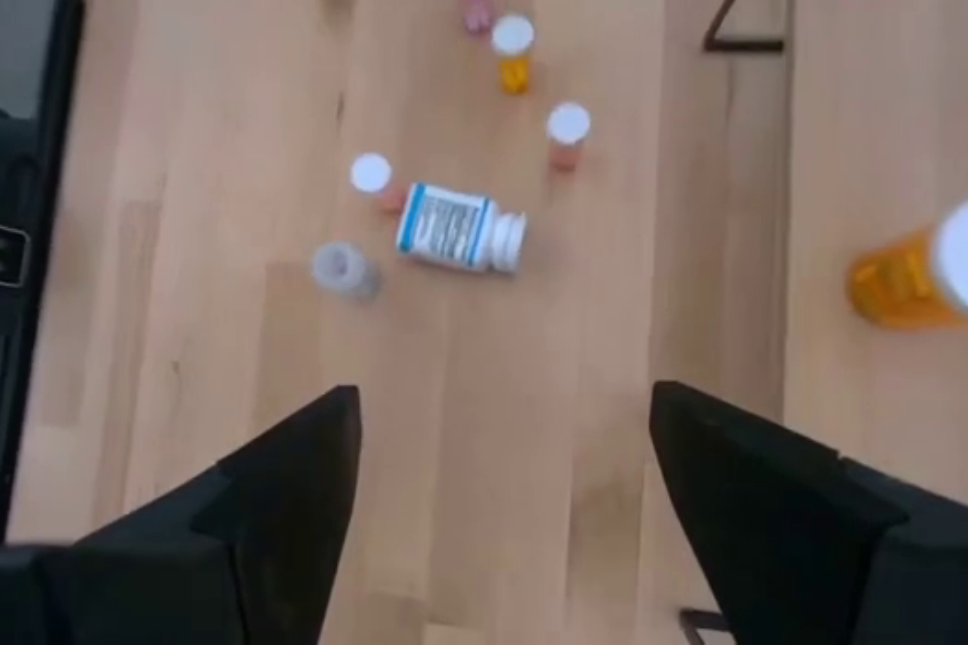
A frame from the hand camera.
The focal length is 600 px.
Would a ruler show the white bottle @ x=463, y=236 as wider than 100 mm? Reply YES or NO.
NO
how long the white bottle @ x=463, y=236 in real life
Measure in millimeters. Roughly is fine. Leave out the unit.
81
I want to know how far the white bottle @ x=463, y=236 is from the camera. Measure in millimeters. Roughly is fine. Leave out the unit.
395
